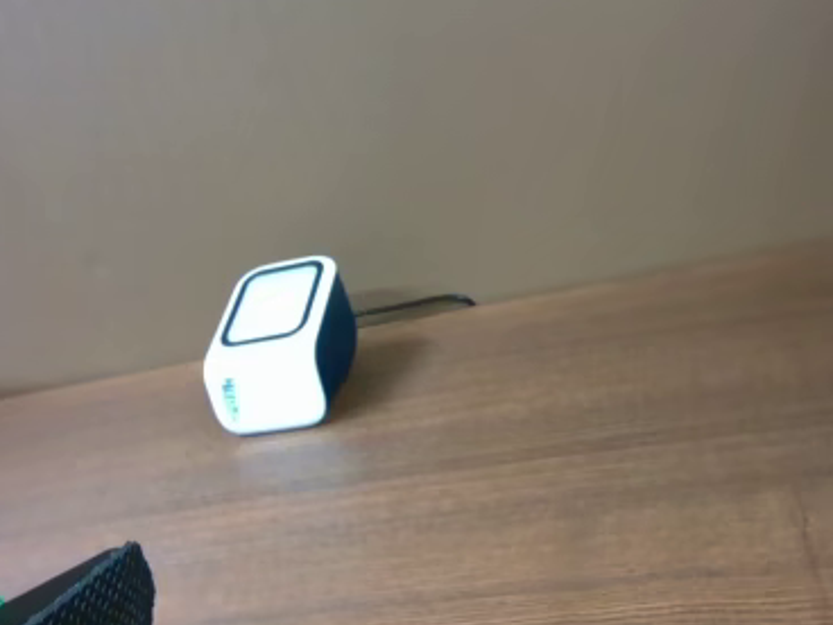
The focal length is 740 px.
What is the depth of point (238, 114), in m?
0.588
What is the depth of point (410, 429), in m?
0.491
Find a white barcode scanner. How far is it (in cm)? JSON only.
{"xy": [281, 349], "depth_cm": 51.0}
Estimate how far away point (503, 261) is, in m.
0.630
